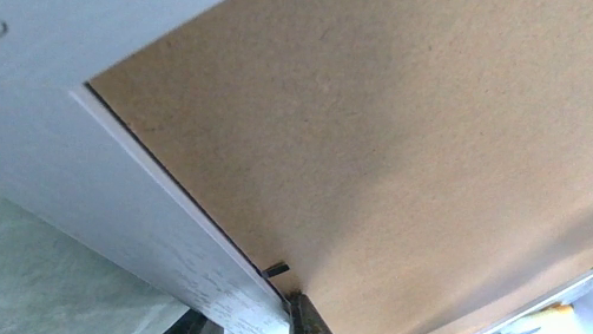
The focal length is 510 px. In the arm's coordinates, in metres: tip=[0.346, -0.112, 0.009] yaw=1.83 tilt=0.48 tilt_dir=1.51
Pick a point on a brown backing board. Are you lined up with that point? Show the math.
Brown backing board: pixel (439, 123)
Spot straight below the gripper: (252, 301)
Offset right in the image: about 0.037 m
Offset up in the image: about 0.066 m
Image right, in the arm's axes = (cos(yaw), sin(yaw)) = (cos(1.83), sin(1.83)) = (-0.256, 0.967)
Image up, in the arm's axes = (-sin(yaw), cos(yaw)) = (-0.967, -0.256)
Move = offset right * image right + offset up * image up = 0.037 * (-0.256, 0.967) + 0.066 * (-0.967, -0.256) = (-0.073, 0.019) m
New position = tip + move = (0.346, -0.112) + (-0.073, 0.019) = (0.273, -0.093) m
Length of the move = sqrt((-0.073)^2 + 0.019^2) = 0.075 m
Lined up (within 0.02 m)? 0.075 >= 0.02, so no
